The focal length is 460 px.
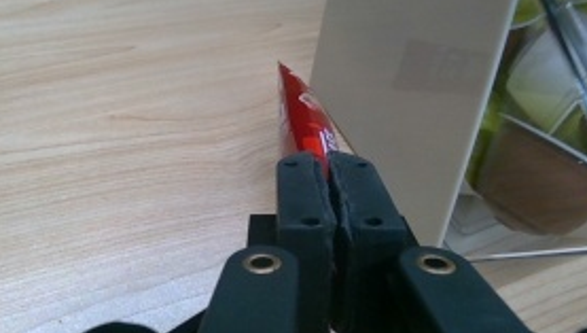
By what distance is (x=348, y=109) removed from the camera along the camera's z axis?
0.769 feet

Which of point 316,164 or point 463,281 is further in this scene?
point 316,164

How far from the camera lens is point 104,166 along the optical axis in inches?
8.26

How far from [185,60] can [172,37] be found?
0.080 feet

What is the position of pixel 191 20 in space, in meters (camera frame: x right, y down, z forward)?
(-0.067, -0.096, 0.298)

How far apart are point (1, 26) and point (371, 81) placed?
22.1 centimetres

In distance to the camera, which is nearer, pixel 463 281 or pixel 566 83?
pixel 463 281

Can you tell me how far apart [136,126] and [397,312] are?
18.6 centimetres

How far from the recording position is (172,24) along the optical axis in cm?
29.1

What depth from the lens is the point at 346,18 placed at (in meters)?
0.22

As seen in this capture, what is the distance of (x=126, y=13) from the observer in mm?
291

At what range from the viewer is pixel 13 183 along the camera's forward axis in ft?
0.64

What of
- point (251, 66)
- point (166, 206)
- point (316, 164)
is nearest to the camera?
point (316, 164)

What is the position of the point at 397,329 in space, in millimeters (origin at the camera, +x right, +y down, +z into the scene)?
(17, 27, 76)

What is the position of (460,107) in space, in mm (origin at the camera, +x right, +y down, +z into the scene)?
(59, -21, 166)

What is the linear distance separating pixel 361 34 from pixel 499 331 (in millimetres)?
172

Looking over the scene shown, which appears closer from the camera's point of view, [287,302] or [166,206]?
[287,302]

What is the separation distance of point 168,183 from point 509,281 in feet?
0.52

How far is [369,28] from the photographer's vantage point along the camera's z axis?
0.20m

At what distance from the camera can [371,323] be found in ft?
0.26

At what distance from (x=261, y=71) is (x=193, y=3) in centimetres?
8.4

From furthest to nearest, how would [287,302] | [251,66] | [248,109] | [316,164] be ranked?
[251,66] → [248,109] → [316,164] → [287,302]

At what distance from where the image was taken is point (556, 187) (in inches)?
6.23
